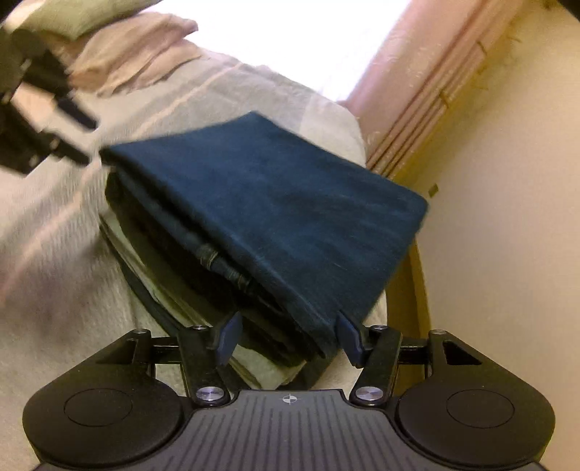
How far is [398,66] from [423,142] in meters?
0.512

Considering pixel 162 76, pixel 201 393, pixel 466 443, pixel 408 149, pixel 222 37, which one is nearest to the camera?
pixel 466 443

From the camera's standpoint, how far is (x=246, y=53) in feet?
3.758

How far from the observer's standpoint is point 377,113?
1293mm

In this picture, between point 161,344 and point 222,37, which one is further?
point 222,37

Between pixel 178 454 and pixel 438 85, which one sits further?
pixel 438 85

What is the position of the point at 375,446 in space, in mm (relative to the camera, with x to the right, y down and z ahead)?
(18, 37, 38)

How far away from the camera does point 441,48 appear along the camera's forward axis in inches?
34.74

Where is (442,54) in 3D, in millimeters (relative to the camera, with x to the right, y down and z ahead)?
(822, -989, 915)

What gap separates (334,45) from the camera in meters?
1.062

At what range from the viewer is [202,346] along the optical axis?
81 millimetres

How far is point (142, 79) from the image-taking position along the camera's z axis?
579 millimetres

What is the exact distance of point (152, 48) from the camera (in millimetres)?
567

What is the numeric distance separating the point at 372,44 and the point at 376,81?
0.698 ft

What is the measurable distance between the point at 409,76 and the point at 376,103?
25.5 centimetres

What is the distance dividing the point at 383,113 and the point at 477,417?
5.132 ft

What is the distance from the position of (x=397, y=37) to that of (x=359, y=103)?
1.495 feet

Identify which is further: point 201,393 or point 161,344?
point 161,344

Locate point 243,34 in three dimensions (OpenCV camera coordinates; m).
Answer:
(-0.197, -1.106, 1.062)

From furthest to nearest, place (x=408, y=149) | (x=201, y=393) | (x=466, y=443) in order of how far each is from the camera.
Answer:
(x=408, y=149), (x=201, y=393), (x=466, y=443)

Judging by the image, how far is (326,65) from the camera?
1.151 meters

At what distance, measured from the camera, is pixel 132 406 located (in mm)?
45

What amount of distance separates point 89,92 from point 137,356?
0.766m
